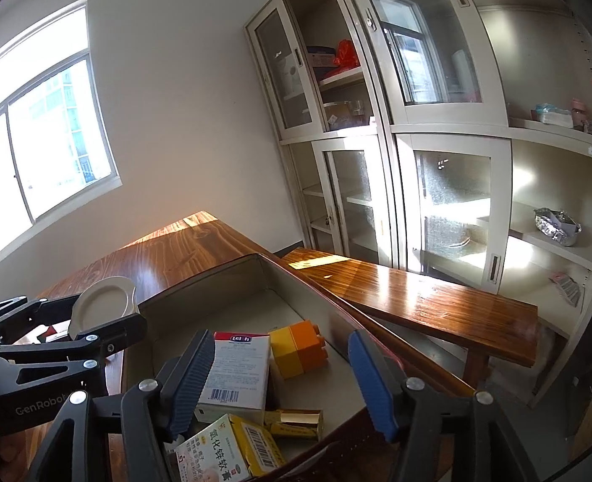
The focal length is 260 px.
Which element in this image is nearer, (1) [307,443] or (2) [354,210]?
(1) [307,443]

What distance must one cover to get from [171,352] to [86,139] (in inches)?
60.10

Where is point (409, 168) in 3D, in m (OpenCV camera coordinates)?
(0.413, -0.268, 0.849)

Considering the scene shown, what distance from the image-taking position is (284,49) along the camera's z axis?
1.121 metres

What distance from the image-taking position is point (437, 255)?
92.2 centimetres

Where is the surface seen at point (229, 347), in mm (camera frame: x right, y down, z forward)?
(-50, 80, 179)

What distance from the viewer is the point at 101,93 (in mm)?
959

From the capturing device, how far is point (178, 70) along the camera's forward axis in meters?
1.146

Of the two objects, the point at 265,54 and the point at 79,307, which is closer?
the point at 79,307

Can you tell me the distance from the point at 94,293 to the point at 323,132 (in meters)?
1.192

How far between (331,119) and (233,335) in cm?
120.6

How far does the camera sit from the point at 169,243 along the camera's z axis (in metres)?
0.655

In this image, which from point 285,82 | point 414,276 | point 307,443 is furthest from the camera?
point 285,82

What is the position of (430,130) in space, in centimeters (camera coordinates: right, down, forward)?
(43.1, -36.1, 69.3)

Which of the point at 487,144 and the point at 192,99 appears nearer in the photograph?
the point at 487,144

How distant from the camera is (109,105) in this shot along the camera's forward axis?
3.307ft

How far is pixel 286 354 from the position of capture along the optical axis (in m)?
0.187

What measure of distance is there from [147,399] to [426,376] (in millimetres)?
197

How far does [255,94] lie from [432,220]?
1.240 meters

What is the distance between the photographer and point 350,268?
0.938 m

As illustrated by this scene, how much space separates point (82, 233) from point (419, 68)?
1724 mm

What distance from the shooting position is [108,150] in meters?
1.116

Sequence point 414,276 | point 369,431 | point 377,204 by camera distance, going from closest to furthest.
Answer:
point 369,431 → point 414,276 → point 377,204
